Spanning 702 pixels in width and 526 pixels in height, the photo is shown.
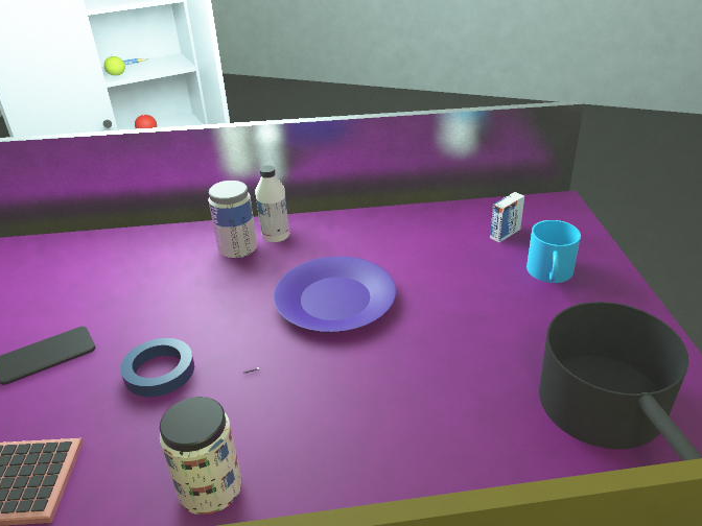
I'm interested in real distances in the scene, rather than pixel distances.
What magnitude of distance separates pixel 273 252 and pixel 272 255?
0.011 m

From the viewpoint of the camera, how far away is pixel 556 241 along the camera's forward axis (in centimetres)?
130.0

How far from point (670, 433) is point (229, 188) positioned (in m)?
0.892

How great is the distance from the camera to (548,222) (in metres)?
1.278

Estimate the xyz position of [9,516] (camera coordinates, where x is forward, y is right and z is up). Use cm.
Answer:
(88.3, -43.9, -32.7)

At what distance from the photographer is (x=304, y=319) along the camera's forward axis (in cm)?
117.8

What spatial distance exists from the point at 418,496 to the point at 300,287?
0.499 meters

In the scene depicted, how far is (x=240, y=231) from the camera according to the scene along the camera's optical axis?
132.5cm

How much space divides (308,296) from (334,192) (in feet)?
1.244

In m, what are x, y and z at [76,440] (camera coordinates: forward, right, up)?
(0.979, -0.393, -0.256)

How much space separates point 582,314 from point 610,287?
0.243m

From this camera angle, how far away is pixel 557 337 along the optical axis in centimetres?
103.1

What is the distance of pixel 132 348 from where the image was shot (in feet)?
3.796

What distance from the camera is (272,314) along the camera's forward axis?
1.213 metres

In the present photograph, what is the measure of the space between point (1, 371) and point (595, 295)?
3.406 feet

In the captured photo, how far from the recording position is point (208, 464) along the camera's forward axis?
0.826 m

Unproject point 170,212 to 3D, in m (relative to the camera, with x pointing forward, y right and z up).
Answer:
(1.533, -0.408, 0.115)

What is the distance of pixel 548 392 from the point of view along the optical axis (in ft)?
3.174
